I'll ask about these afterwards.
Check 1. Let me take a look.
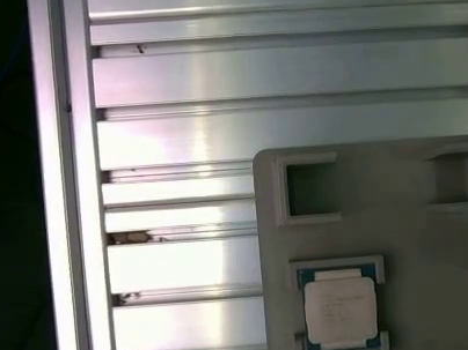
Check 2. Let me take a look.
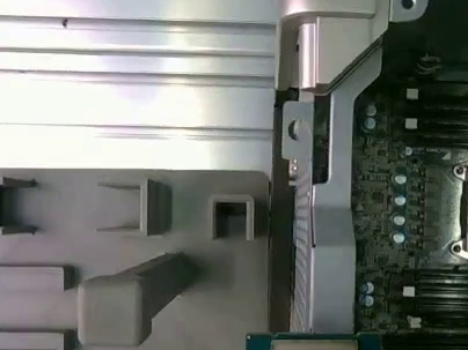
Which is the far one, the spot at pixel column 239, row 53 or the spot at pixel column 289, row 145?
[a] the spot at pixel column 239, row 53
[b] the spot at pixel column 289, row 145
[a] the spot at pixel column 239, row 53
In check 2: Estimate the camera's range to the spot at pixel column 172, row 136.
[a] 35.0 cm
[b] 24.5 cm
[a] 35.0 cm
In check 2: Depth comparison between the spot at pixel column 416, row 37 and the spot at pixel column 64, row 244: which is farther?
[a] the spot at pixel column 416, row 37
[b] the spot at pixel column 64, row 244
[b] the spot at pixel column 64, row 244
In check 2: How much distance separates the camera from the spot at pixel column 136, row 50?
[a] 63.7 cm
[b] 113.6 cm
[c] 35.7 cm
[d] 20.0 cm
[c] 35.7 cm
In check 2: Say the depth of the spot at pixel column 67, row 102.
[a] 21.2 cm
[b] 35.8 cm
[b] 35.8 cm
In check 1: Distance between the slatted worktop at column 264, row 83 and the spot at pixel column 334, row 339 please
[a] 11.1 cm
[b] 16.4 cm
[b] 16.4 cm
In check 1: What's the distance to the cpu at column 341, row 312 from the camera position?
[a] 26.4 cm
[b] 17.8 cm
[a] 26.4 cm
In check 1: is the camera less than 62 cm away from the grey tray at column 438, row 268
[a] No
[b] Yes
[b] Yes
